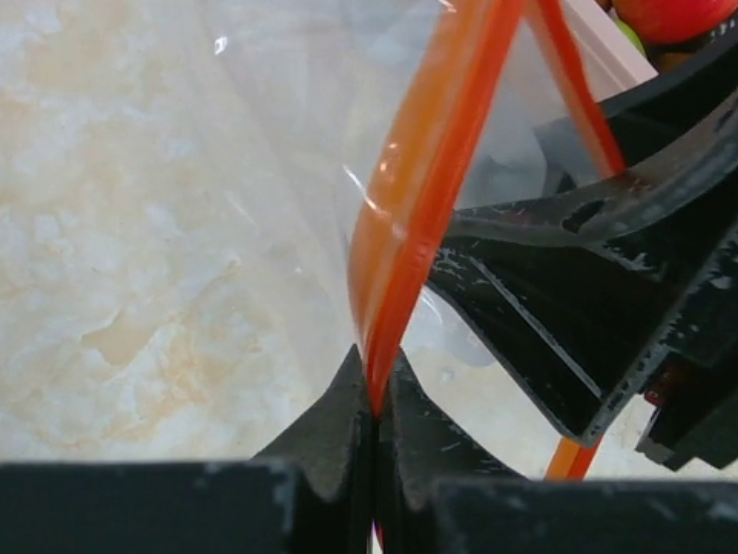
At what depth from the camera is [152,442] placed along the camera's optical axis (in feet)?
1.15

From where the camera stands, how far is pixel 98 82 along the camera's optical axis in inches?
14.69

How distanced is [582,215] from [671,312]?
2.3cm

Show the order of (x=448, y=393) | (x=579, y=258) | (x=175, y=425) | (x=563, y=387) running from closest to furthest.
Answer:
(x=579, y=258), (x=563, y=387), (x=175, y=425), (x=448, y=393)

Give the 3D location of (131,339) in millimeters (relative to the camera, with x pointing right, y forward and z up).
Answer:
(-141, 357, -37)

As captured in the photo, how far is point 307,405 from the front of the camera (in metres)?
0.37

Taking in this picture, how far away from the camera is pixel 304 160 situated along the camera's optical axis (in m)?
0.39

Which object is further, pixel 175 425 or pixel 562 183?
pixel 175 425

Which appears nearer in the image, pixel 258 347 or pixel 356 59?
pixel 258 347

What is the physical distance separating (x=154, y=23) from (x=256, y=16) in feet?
0.21

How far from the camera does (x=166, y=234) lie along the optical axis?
36.8 cm

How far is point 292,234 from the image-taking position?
38.1 centimetres

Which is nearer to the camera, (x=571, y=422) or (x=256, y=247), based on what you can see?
(x=571, y=422)

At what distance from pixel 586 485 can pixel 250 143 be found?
0.37 m

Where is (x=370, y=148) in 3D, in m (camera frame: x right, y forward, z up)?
(0.001, 0.396, 0.085)

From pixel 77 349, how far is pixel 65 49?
7.30 inches

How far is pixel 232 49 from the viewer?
390 millimetres

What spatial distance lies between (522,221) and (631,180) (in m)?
0.02

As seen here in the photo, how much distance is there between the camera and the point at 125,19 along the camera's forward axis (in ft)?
1.25

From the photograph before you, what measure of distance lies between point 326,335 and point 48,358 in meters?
0.16

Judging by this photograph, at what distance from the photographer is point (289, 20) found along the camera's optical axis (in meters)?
0.40

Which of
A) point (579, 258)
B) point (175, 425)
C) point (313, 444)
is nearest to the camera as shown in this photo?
point (313, 444)

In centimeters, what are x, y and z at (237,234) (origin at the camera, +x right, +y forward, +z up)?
(-8.2, 37.5, 2.7)
